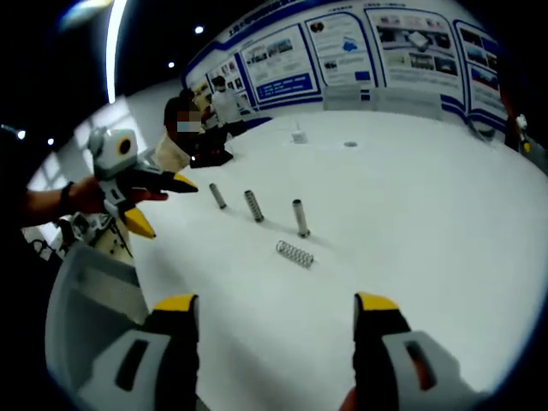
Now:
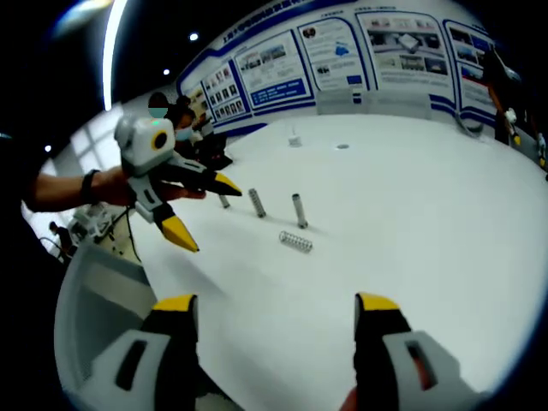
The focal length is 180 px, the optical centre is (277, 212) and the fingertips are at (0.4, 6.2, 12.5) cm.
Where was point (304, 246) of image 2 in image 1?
[304, 259]
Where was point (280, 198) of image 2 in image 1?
[280, 200]
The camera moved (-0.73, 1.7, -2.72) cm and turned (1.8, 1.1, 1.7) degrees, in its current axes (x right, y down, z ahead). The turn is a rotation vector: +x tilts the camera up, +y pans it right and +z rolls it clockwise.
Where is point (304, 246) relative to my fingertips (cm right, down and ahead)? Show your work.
Same point in image 1: (304, 259)
Lens distortion: too large to triangulate
Estimated depth ≈ 24.1 cm
Right of the camera = (x − centre x) × depth / focal length = (304 − 277) × 24.1 / 180 = 3.6 cm
Down from the camera = (y − centre y) × depth / focal length = (246 − 212) × 24.1 / 180 = 4.6 cm
From the fingertips = (right, down, depth) − fingertips = (3.6, 4.6, 24.1) − (0.4, 6.2, 12.5) = (3.2, -1.6, 11.6) cm
Between the fingers? no
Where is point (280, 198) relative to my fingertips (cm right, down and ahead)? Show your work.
Same point in image 1: (280, 200)
Lens distortion: small
Without the rotation = (280, 200) rotated by (-1.8, -1.1, -1.7) degrees = (276, 206)
Shift in y = 206 − 198 = 8 px, too small to triangulate
Estimated depth ≈ 36.6 cm
Right of the camera = (x − centre x) × depth / focal length = (280 − 277) × 36.6 / 180 = 0.6 cm
Down from the camera = (y − centre y) × depth / focal length = (198 − 212) × 36.6 / 180 = -2.8 cm
From the fingertips = (right, down, depth) − fingertips = (0.6, -2.8, 36.6) − (0.4, 6.2, 12.5) = (0.2, -9.0, 24.1) cm
Between the fingers? no
